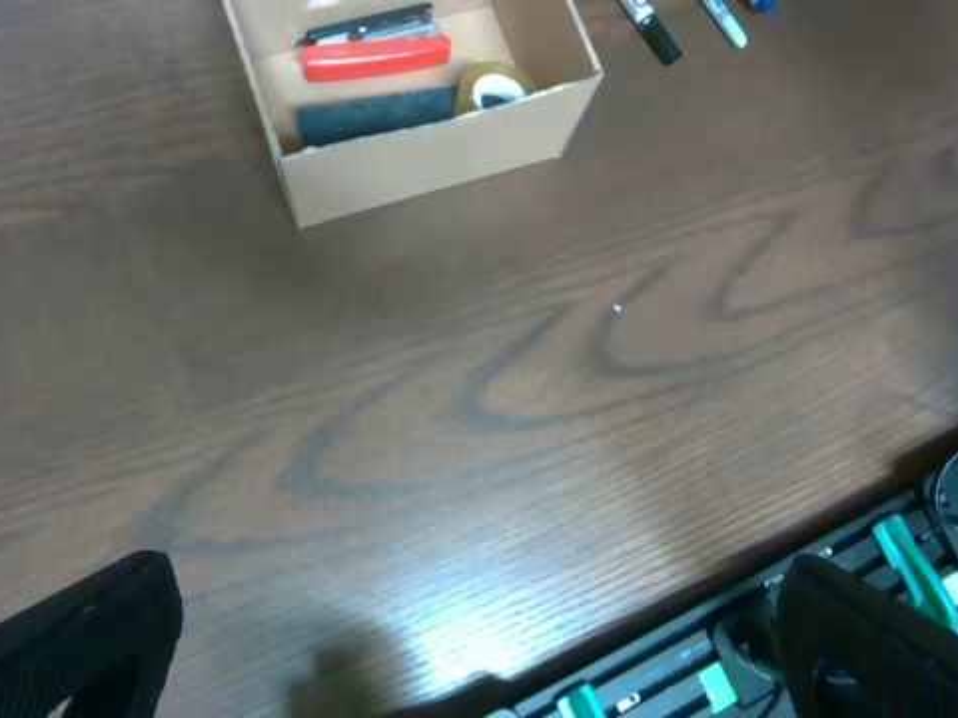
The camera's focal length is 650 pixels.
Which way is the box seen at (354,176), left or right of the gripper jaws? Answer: Left.
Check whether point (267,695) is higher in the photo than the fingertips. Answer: No.
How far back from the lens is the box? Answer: 38 centimeters.
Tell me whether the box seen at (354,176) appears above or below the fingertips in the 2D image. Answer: Above.
